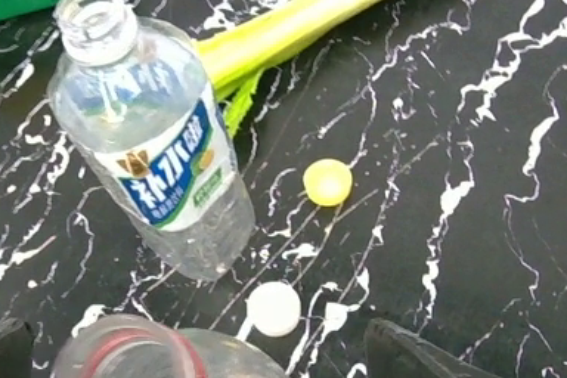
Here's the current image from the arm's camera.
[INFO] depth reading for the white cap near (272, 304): 35 centimeters
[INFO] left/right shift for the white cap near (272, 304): Right: 4 centimeters
